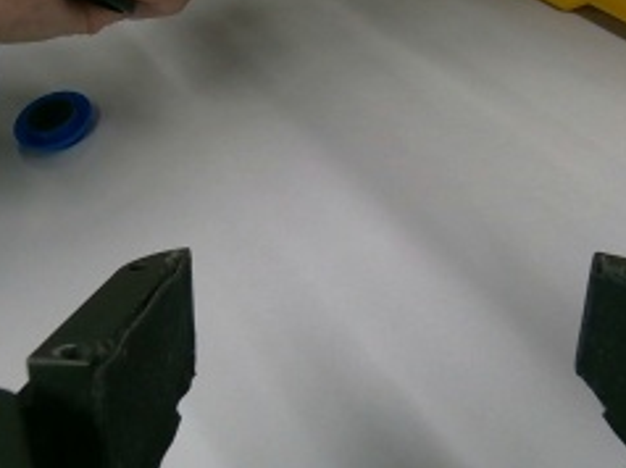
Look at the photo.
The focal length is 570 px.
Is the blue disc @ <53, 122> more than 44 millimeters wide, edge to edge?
No.

